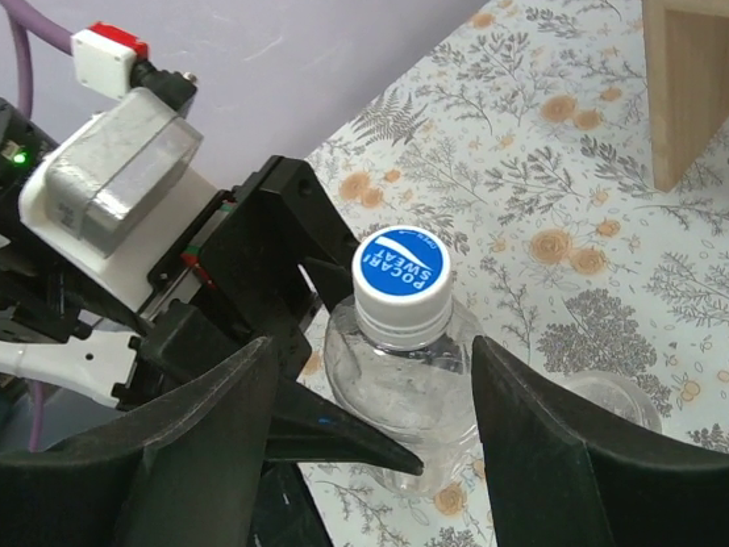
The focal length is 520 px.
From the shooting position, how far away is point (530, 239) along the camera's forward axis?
0.519 metres

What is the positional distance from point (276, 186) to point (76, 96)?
52.8cm

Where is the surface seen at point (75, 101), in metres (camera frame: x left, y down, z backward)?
(0.336, -0.200, -0.609)

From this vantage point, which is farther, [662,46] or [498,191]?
[498,191]

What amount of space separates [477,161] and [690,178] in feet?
0.728

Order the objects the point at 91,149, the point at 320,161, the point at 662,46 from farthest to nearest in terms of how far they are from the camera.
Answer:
the point at 320,161 > the point at 662,46 > the point at 91,149

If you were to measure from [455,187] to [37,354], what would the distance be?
450 mm

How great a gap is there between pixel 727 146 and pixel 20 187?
545mm

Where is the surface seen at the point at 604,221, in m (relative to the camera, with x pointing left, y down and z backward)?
(-0.231, -0.050, -0.490)

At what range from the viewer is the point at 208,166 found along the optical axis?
0.739 m

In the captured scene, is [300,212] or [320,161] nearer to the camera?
[300,212]

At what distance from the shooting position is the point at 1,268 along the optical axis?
0.241 metres

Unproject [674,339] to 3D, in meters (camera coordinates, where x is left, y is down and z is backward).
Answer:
(-0.253, 0.054, -0.411)

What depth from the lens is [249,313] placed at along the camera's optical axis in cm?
21.8

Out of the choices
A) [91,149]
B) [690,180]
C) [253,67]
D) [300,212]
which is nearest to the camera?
[91,149]

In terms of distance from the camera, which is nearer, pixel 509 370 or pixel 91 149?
pixel 509 370

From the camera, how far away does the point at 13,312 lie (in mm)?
262

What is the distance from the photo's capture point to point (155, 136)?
0.153 meters

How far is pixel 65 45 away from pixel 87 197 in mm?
66

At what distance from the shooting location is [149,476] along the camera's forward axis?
68 millimetres

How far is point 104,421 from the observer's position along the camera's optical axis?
0.691m

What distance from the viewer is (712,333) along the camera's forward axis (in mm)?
400
